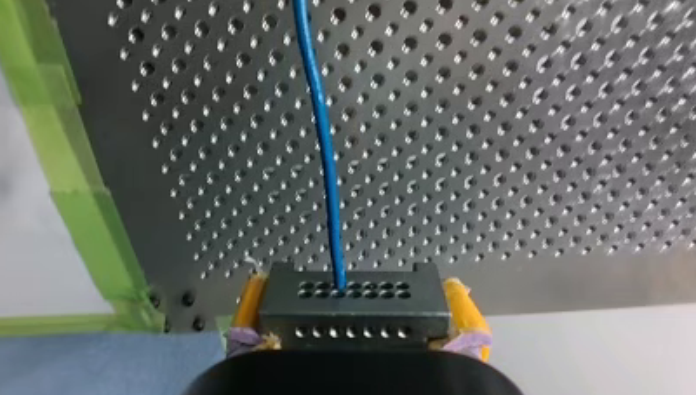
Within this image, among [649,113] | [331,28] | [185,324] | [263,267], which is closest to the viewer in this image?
[331,28]

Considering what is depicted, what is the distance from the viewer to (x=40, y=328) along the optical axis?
458 millimetres

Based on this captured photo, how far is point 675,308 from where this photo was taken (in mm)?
432

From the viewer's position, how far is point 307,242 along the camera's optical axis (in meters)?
0.400

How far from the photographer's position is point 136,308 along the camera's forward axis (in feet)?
1.433

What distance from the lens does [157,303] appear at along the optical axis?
43.6cm

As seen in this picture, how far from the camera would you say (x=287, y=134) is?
0.346 metres

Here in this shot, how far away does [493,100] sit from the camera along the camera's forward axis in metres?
0.329

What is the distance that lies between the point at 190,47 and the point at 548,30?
20.8 cm

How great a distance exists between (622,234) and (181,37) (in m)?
0.332

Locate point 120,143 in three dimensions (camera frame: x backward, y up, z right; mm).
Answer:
(-347, 35, -149)

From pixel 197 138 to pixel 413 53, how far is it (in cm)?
14.9

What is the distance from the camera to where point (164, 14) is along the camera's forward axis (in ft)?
0.981

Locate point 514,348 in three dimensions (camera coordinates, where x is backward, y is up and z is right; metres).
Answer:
(-0.466, -0.136, 0.149)

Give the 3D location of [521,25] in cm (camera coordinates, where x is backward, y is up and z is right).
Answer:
(-30.1, 9.7, 9.8)

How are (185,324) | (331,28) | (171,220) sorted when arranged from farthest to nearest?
(185,324), (171,220), (331,28)

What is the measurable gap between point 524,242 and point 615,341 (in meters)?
0.150

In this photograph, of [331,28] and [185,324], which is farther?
[185,324]

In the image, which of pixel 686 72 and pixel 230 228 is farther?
pixel 230 228

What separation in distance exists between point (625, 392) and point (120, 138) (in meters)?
0.499

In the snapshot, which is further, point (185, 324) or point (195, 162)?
point (185, 324)

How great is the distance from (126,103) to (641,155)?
337 mm

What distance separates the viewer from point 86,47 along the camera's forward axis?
1.019 feet
